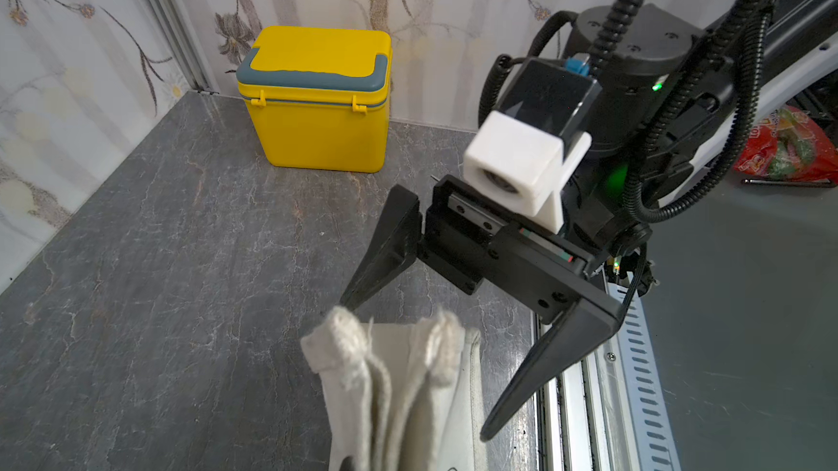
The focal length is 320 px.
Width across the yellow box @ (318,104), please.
20.0 cm
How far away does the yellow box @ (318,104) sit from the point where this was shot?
43.7 cm
